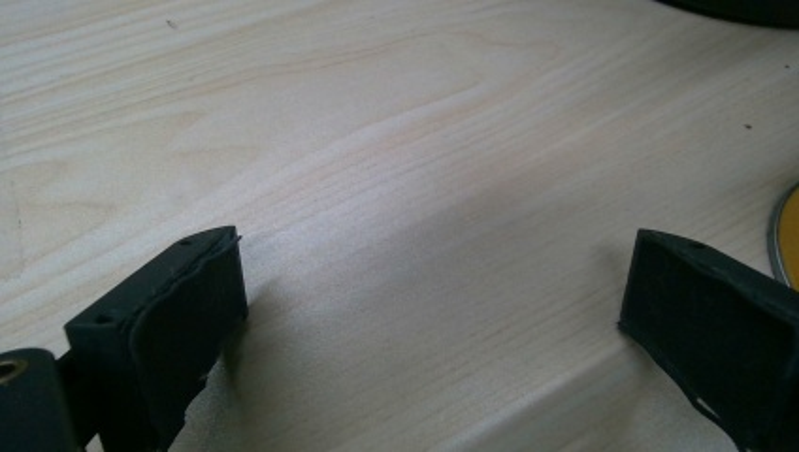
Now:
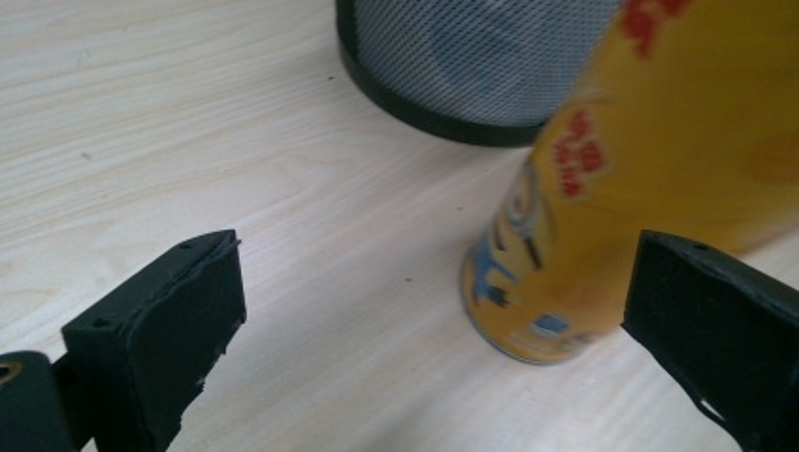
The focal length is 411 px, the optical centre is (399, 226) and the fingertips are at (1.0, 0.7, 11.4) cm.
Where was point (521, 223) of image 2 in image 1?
out of view
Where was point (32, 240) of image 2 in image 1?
[96, 132]
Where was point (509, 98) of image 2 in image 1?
out of view
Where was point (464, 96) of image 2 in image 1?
out of view
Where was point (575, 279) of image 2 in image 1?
out of view
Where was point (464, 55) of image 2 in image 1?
out of view
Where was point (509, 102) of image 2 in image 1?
out of view
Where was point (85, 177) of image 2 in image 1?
[170, 52]
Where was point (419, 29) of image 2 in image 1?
out of view
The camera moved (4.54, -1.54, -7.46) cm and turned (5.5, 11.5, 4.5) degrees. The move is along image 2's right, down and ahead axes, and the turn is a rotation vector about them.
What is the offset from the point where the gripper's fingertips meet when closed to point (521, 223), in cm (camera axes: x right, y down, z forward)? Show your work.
Same point in image 1: out of view, so can't triangulate
Depth ≈ 13.9 cm
Right of the camera = (x − centre x) × depth ÷ focal length = (521 − 399) × 13.9 ÷ 411 = 4.1 cm
Down from the camera = (y − centre y) × depth ÷ focal length = (223 − 226) × 13.9 ÷ 411 = -0.1 cm
Offset = (right, down, depth) − fingertips = (4.1, -0.1, 13.9) − (1.0, 0.7, 11.4) = (3.1, -0.8, 2.5) cm
Would the fingertips close on that exact spot? no
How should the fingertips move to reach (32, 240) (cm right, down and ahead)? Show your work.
Same point in image 1: (96, 132)
Lens distortion: small
Without the rotation = (96, 132) rotated by (-5.5, -11.5, -4.5) degrees = (-55, 190)
Parallax in x = -55 − 32 = -87 px
Pixels from centre = -55 − 399 = -454 px
Depth = (focal length × move right − pixels from centre × move ahead) ÷ parallax = (411 × 4.54 − (-454) × (-7.46)) ÷ (-87) = (1865.94 − 3386.84) ÷ (-87) = -1520.9 ÷ (-87) = 17.5 cm
Right of the camera ≈ -15.8 cm
Down from the camera ≈ 0.6 cm
Offset = (right, down, depth) − fingertips = (-15.8, 0.6, 17.5) − (1.0, 0.7, 11.4) = (-16.8, -0.1, 6.1) cm
Would the fingertips close on that exact spot? no
